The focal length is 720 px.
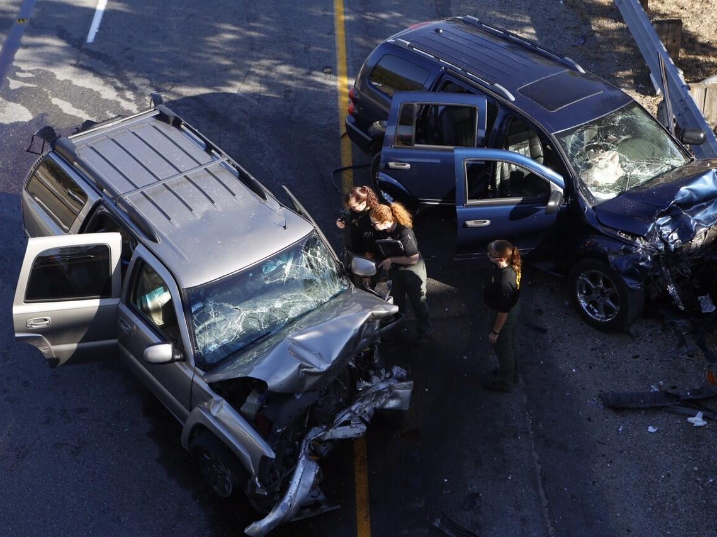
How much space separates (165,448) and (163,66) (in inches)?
292

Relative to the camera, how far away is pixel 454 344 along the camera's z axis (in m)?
7.62

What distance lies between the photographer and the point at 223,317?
5.97m

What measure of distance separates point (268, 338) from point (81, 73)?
769 cm

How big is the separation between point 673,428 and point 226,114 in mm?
7565

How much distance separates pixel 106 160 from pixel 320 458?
3.50 metres

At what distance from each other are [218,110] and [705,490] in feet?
27.1

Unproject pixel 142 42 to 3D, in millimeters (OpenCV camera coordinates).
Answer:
(-3727, -3906, 12372)

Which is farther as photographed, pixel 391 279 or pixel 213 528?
pixel 391 279

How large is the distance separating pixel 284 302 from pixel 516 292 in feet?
6.84

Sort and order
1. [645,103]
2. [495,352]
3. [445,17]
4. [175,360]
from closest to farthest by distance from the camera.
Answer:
1. [175,360]
2. [495,352]
3. [645,103]
4. [445,17]

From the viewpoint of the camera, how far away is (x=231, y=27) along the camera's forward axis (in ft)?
42.0

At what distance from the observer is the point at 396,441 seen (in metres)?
6.62

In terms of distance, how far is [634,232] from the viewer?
7.10 meters

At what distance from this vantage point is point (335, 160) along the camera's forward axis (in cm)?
1007

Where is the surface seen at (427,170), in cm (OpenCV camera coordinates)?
(80, -113, 826)

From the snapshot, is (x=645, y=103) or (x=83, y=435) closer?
(x=83, y=435)

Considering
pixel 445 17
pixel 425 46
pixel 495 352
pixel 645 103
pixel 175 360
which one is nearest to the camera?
pixel 175 360

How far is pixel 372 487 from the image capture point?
245 inches

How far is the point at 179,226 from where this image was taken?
6.28m

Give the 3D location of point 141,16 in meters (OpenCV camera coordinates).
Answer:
(-3.94, -4.58, 13.01)

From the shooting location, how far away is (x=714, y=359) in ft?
23.8

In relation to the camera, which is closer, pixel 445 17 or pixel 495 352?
pixel 495 352
